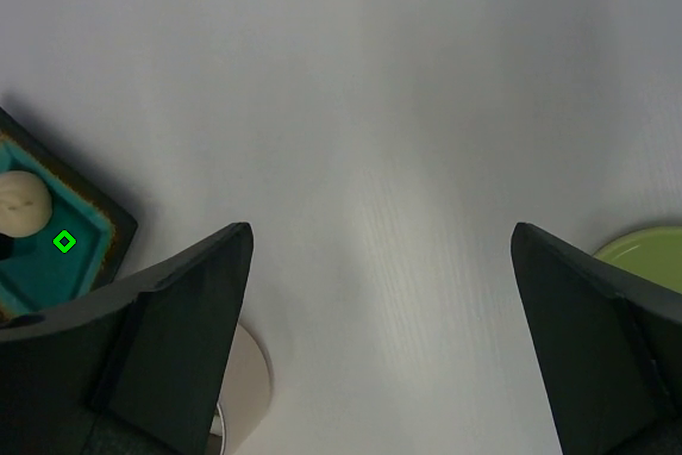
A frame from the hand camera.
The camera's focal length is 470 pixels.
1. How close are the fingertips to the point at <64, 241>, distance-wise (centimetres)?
Roughly 40.0 cm
